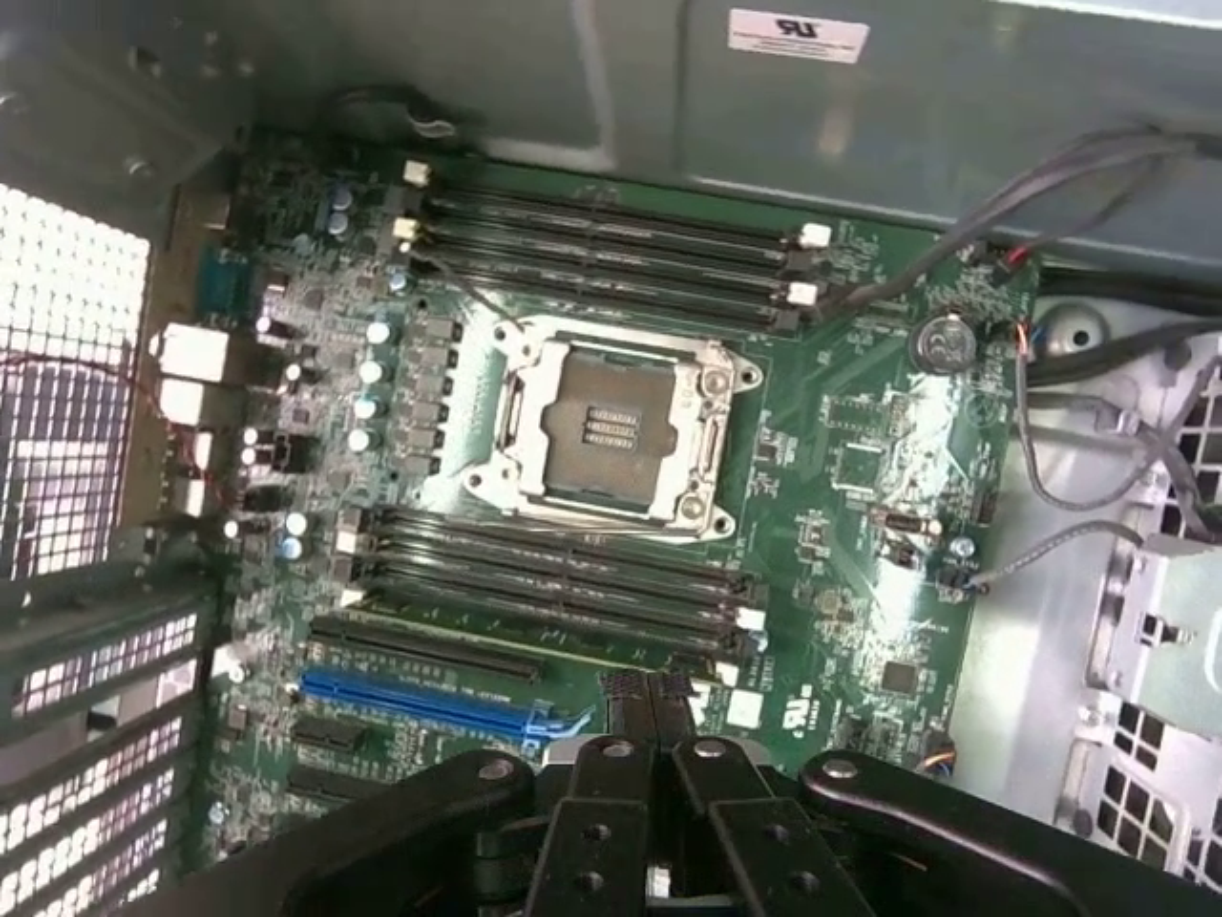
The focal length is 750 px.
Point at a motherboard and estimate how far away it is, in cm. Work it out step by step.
Pixel: (562, 438)
Edge pixels: (232, 499), (996, 496)
Apparent size = sqrt((996 - 232)^2 + (499 - 496)^2) = 764 px
True size: about 28.0 cm
Distance from the camera = focal length * true size / apparent size = 750 * 28.0 / 764 = 27.5 cm
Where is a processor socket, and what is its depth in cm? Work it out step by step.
Pixel: (613, 415)
Edge pixels: (499, 411), (724, 446)
Apparent size = sqrt((724 - 499)^2 + (446 - 411)^2) = 228 px
True size: about 8.4 cm
Distance from the camera = focal length * true size / apparent size = 750 * 8.4 / 228 = 27.6 cm
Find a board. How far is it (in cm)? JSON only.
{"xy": [850, 438], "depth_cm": 27.6}
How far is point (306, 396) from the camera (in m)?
0.293
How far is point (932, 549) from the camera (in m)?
0.273
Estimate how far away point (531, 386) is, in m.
0.280
